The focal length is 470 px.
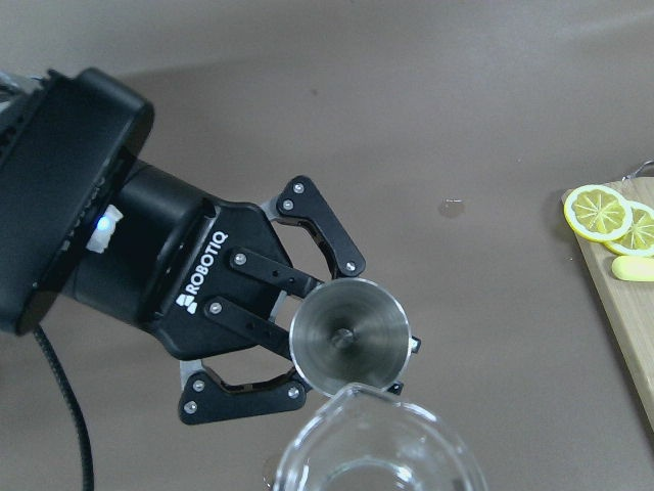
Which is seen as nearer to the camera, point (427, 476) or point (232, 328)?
point (427, 476)

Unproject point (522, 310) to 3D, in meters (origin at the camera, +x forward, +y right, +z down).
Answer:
(0.435, 0.179, 0.061)

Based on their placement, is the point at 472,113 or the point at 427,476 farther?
the point at 472,113

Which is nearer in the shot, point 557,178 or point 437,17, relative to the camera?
point 557,178

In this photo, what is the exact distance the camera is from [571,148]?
497 mm

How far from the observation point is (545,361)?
417 millimetres

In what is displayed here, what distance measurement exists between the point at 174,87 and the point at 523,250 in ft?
1.384

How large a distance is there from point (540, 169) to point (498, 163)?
43 mm

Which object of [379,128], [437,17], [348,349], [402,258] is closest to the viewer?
[348,349]

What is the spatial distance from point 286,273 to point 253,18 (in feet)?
1.530

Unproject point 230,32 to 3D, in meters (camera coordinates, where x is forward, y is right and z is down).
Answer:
(0.576, -0.119, -0.258)

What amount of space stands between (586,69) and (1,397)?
2.245 feet

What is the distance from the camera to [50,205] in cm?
13.6

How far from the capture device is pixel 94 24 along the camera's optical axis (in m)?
0.589

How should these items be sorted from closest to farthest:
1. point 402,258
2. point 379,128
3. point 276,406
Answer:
point 276,406 → point 402,258 → point 379,128

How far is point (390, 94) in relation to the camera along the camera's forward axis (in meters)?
0.532

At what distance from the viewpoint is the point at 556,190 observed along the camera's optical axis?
0.479m

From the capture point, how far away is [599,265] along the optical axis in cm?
43.0

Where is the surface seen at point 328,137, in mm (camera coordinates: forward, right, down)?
(514, 0, -116)

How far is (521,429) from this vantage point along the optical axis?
0.397 meters

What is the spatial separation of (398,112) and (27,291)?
45.0 cm

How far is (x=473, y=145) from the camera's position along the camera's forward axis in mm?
503

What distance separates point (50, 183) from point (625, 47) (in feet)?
2.055
